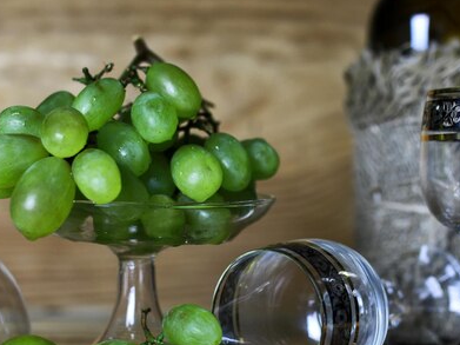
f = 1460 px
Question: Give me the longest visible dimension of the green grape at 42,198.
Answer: The maximum extent of the green grape at 42,198 is roughly 3.5 cm.

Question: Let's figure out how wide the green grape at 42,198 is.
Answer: The green grape at 42,198 is approximately 2.4 cm in width.

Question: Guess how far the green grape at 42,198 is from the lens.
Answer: The camera's distance to the green grape at 42,198 comes out to 58.7 cm.

